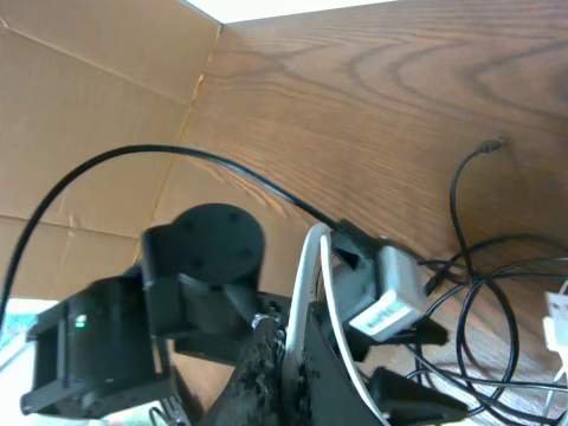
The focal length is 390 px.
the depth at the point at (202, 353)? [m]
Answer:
0.264 m.
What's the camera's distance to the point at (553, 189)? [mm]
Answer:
347 mm.
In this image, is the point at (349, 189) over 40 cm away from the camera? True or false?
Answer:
True.
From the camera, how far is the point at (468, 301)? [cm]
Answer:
37.8 cm.
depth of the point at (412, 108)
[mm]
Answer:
479 mm.
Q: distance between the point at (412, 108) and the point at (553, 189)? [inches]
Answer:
7.5 in.
